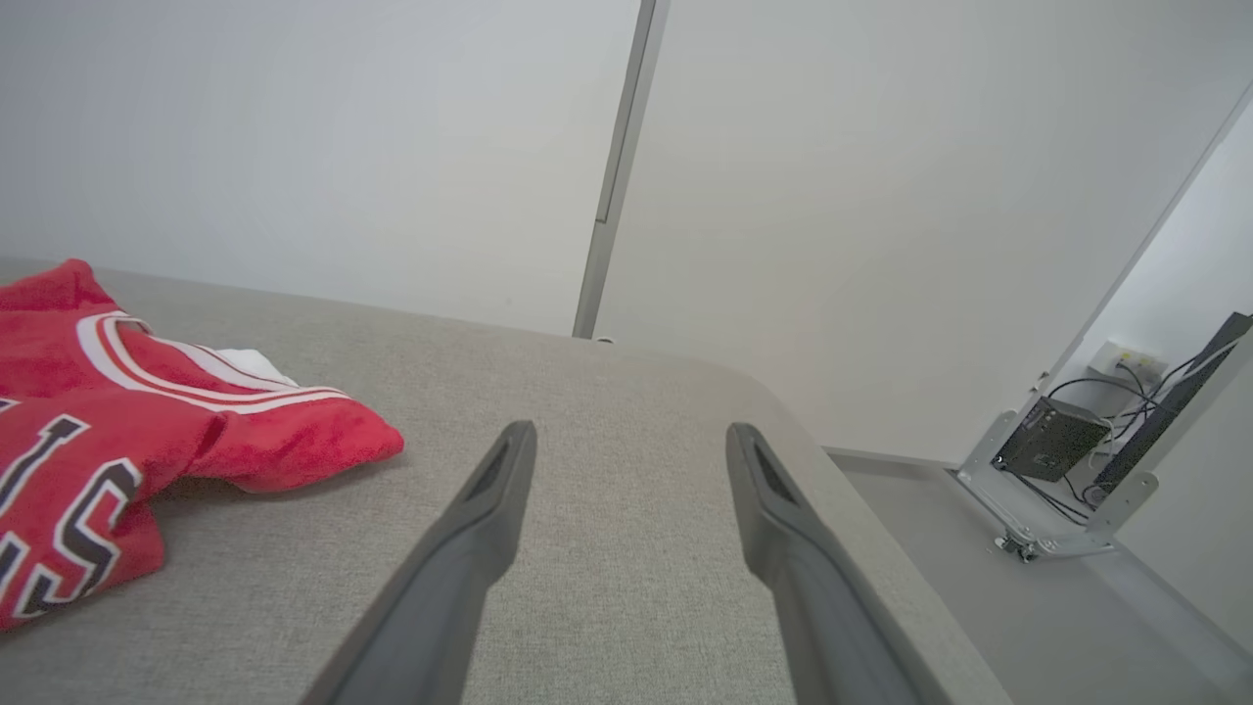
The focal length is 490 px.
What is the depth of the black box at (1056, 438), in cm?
114.3
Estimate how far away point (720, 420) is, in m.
0.433
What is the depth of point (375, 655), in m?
0.058
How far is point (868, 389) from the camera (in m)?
0.873
